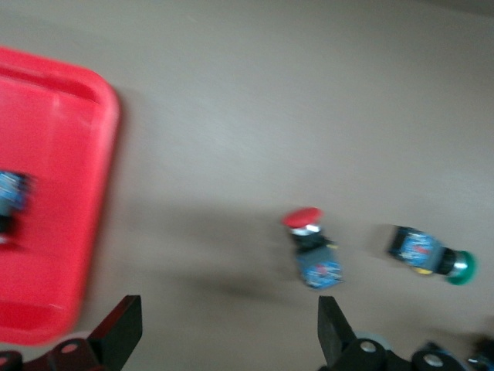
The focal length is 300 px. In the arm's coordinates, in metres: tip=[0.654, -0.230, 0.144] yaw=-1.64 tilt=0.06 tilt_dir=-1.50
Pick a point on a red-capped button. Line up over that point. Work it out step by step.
Red-capped button: pixel (304, 216)
Where the gripper would land: (231, 236)
Gap right in the image ≈ 0.073 m
Gap up in the image ≈ 0.024 m
Image right, in the arm's axes = (cos(yaw), sin(yaw)) = (cos(-1.64), sin(-1.64)) = (-0.069, -0.998)
Image up, in the arm's axes = (-sin(yaw), cos(yaw)) = (0.998, -0.069)
Move = gap right × image right + gap up × image up = 0.073 × (-0.069, -0.998) + 0.024 × (0.998, -0.069) = (0.019, -0.075) m
Target = tip + move = (0.654, -0.230) + (0.019, -0.075) = (0.673, -0.305) m
Length of the move = √(0.019² + (-0.075)²) = 0.077 m
Already lined up (within 0.02 m)? 0.077 ≥ 0.02, so no
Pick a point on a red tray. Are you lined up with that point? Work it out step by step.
Red tray: pixel (59, 116)
Where the gripper would land: (231, 236)
Gap right in the image ≈ -0.169 m
Gap up in the image ≈ 0.128 m
Image right, in the arm's axes = (cos(yaw), sin(yaw)) = (cos(-1.64), sin(-1.64)) = (-0.069, -0.998)
Image up, in the arm's axes = (-sin(yaw), cos(yaw)) = (0.998, -0.069)
Move = gap right × image right + gap up × image up = -0.169 × (-0.069, -0.998) + 0.128 × (0.998, -0.069) = (0.139, 0.160) m
Target = tip + move = (0.654, -0.230) + (0.139, 0.160) = (0.793, -0.070) m
Length of the move = √(0.139² + 0.160²) = 0.212 m
Lined up (within 0.02 m)? 0.212 ≥ 0.02, so no
